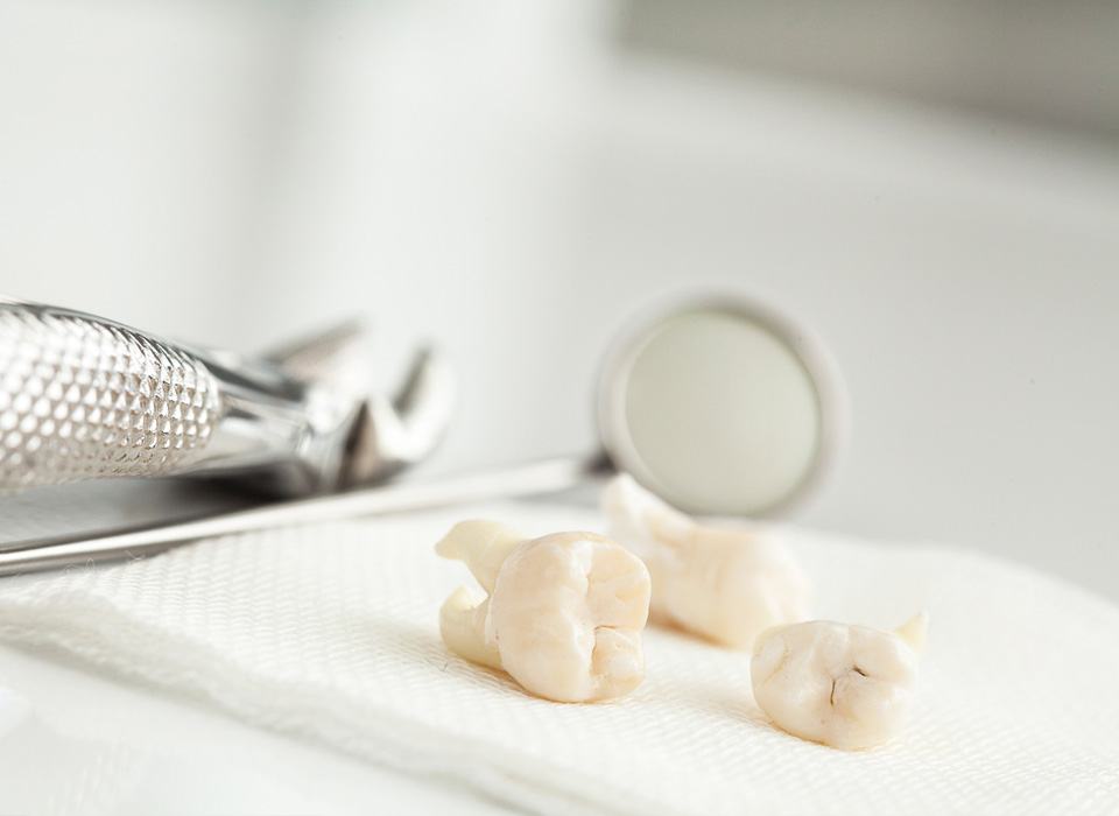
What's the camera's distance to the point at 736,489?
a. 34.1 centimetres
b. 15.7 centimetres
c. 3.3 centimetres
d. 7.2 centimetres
b. 15.7 centimetres

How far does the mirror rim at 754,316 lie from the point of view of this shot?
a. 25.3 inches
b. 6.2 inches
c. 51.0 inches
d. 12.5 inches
b. 6.2 inches

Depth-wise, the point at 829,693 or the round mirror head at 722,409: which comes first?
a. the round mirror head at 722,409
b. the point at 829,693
b. the point at 829,693

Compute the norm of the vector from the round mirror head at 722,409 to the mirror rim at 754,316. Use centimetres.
0.9 centimetres

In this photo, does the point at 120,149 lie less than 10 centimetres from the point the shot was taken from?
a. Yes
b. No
b. No

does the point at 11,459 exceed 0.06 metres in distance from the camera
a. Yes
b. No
a. Yes

